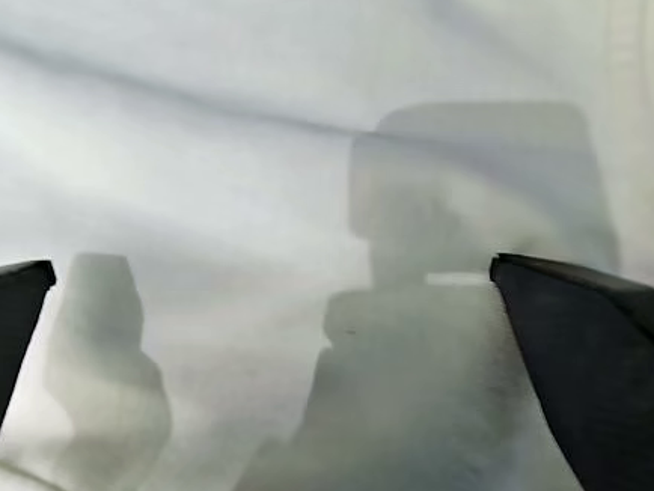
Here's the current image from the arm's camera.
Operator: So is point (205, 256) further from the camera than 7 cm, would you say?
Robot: Yes
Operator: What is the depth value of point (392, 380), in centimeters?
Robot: 9.9
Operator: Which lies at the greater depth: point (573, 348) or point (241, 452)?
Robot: point (241, 452)
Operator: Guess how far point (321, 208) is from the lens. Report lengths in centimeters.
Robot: 10.7
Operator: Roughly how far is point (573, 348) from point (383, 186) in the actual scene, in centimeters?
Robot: 5.3
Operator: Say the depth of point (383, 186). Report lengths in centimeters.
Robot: 10.8
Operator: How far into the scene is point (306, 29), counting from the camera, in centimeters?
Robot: 11.9
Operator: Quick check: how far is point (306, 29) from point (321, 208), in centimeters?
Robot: 4.8
